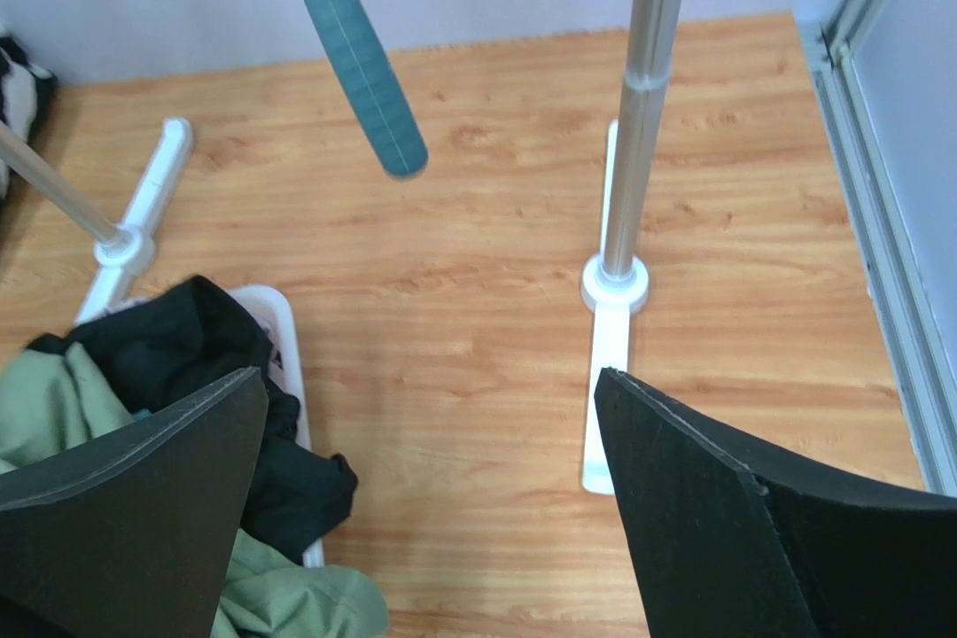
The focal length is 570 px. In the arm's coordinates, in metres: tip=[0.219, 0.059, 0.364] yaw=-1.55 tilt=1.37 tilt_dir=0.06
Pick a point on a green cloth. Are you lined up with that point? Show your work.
Green cloth: at (50, 401)
Where the gripper would land if lowered straight down: (510, 538)
Gap right in the picture ≈ -0.259 m
Gap up in the picture ≈ 0.058 m
Picture right, in the arm's axes = (cos(yaw), sin(yaw)) = (cos(-1.55), sin(-1.55)) = (0.021, -1.000)
Picture up, in the arm's axes = (-sin(yaw), cos(yaw)) = (1.000, 0.021)
Move = gap right · picture right + gap up · picture up = -0.259 · (0.021, -1.000) + 0.058 · (1.000, 0.021) = (0.053, 0.260) m
Goal = tip + move = (0.219, 0.059) + (0.053, 0.260) = (0.272, 0.319) m
Distance to move = √(0.053² + 0.260²) = 0.265 m
Lined up (within 0.02 m)? 0.265 ≥ 0.02, so no
